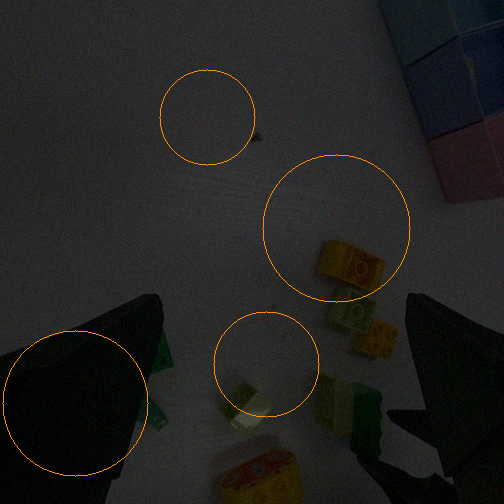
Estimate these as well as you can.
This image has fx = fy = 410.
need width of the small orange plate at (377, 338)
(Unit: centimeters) 3.7 centimeters
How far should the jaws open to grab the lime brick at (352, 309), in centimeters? 3.9 centimeters
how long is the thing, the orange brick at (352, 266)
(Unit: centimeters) 5.9 centimeters
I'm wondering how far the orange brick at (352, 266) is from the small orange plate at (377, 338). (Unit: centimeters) 7.1 centimeters
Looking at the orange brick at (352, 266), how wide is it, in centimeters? 3.3 centimeters
